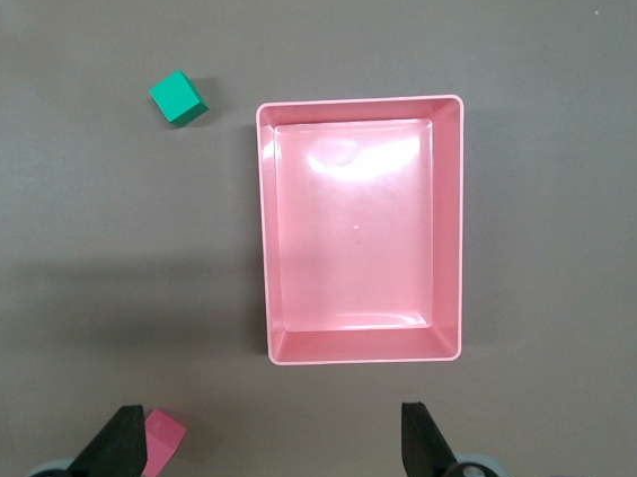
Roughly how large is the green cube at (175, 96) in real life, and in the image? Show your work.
Real size ≈ 6.1 cm
Edges: (164, 79), (192, 120)
Size in pixels = √((192 - 164)² + (120 - 79)²) = 50 px
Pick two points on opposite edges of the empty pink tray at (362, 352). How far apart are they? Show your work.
Real size ≈ 32.6 cm
Edges: (359, 100), (368, 362)
Size in pixels = √((368 - 359)² + (362 - 100)²) = 262 px
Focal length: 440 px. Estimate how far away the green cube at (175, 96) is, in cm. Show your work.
Depth = focal length × real size / size in pixels = 440 × 6.1 / 50 = 53.7 cm
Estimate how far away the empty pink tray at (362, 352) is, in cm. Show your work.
Depth = focal length × real size / size in pixels = 440 × 32.6 / 262 = 54.7 cm
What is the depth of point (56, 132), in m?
0.620
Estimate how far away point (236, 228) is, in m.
0.631
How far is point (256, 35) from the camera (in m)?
0.591
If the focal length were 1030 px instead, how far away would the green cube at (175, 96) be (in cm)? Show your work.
Depth = focal length × real size / size in pixels = 1030 × 6.1 / 50 = 125.7 cm
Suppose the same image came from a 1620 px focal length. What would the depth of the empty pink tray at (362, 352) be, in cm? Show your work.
Depth = focal length × real size / size in pixels = 1620 × 32.6 / 262 = 201.6 cm
